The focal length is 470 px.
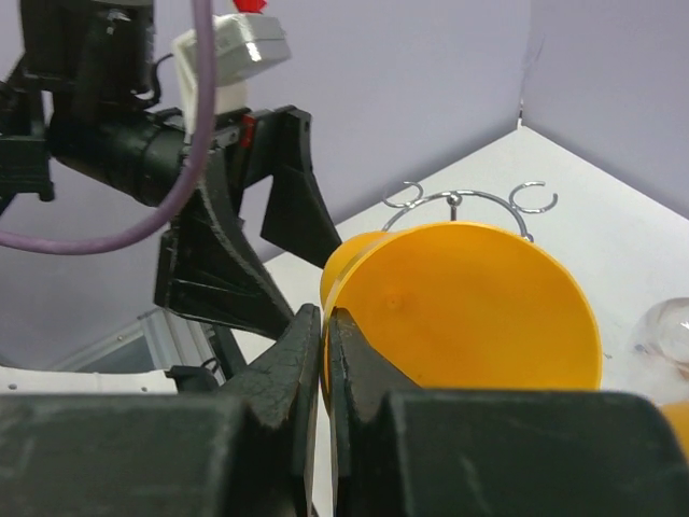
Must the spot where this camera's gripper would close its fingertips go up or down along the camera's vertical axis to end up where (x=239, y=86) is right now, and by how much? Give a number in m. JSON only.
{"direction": "up", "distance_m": 0.115}

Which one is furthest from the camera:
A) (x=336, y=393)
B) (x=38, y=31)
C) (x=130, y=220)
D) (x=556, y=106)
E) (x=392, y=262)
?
(x=556, y=106)

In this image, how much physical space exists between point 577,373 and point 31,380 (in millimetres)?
461

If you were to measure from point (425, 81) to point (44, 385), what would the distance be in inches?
27.42

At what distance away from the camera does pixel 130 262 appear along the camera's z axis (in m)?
0.720

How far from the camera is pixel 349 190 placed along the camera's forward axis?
0.858 metres

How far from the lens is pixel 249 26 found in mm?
220

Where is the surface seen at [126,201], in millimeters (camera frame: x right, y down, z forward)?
(-311, -81, 655)

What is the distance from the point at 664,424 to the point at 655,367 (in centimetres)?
42.7

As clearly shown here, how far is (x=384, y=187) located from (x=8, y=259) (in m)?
0.620

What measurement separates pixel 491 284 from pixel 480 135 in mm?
853

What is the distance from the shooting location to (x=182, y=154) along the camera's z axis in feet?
0.865

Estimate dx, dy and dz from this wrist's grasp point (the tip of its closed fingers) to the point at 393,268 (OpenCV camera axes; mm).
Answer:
(25, -14, 24)

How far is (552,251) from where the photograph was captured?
74.3 centimetres

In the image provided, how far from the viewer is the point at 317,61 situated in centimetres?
67.5

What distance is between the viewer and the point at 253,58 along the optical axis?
224mm

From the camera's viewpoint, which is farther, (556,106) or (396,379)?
(556,106)

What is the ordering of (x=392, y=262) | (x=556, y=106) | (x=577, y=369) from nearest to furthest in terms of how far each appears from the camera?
(x=577, y=369), (x=392, y=262), (x=556, y=106)

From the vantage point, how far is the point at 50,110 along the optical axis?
26.8cm

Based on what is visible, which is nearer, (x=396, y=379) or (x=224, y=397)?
(x=224, y=397)

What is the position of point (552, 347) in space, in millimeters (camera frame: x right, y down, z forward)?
(66, 28, 150)

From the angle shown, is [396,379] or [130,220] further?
[130,220]

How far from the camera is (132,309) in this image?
777mm

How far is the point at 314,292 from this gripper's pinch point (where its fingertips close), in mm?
625

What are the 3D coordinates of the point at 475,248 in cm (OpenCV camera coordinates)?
(4.2, -0.3, 15.3)

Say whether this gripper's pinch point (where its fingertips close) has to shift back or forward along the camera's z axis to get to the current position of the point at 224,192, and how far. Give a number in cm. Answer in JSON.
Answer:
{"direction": "forward", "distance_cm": 8.7}

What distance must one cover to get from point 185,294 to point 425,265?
0.501 ft
